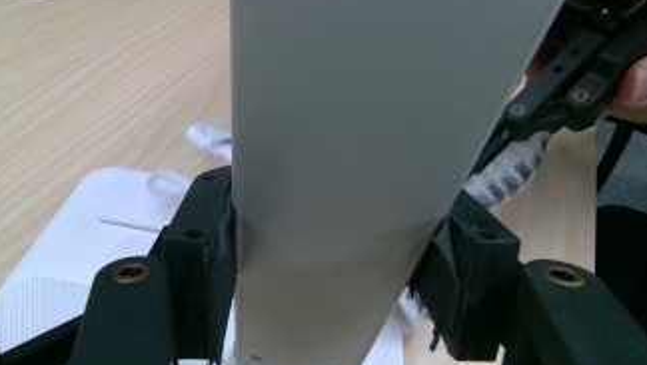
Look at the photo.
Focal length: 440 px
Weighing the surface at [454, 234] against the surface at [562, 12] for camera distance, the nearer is the surface at [454, 234].
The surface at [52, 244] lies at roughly 7.7 inches from the camera.
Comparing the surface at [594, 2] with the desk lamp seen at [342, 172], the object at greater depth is the surface at [594, 2].
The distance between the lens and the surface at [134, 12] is 15.2 inches.
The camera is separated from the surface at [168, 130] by 10.9 inches.
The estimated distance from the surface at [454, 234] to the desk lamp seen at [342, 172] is 1.0 inches.
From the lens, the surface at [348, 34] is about 2.3 inches away.
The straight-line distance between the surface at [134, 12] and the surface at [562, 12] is 13.5 inches.
